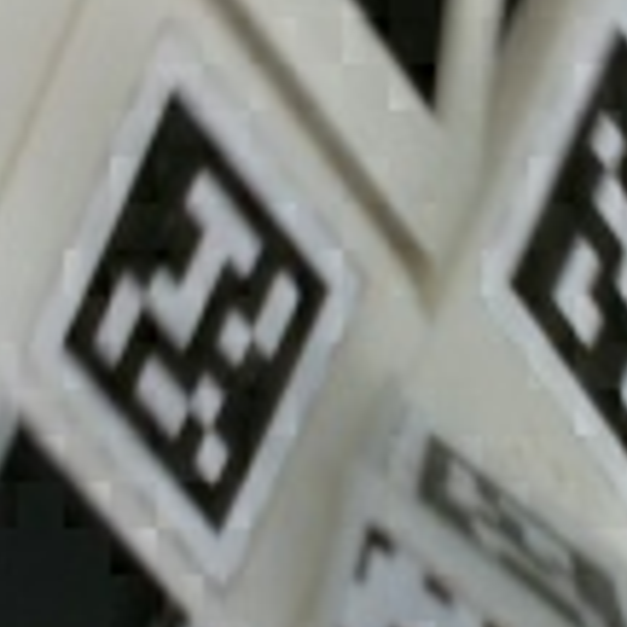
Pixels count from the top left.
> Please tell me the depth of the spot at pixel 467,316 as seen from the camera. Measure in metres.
Its depth is about 0.103 m.
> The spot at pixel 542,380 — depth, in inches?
The spot at pixel 542,380 sits about 4.1 in away.
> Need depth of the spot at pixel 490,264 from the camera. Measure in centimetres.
I'd say 10.2 cm.
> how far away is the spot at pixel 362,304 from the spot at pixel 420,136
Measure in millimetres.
It comes to 14 mm.
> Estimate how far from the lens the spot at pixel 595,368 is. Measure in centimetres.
Around 10.3 cm.
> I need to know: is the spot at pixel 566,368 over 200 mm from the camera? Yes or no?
no
